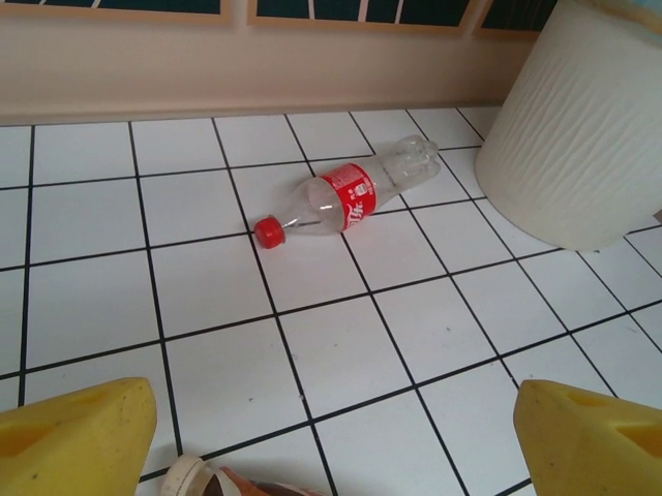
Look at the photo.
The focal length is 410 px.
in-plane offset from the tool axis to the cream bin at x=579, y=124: right: 0.250m and up: 0.004m
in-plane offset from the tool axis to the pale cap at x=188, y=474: left: 0.093m and down: 0.176m
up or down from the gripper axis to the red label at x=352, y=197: down
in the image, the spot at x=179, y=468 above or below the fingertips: below
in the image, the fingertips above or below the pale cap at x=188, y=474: above
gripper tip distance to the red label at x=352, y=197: 0.341m
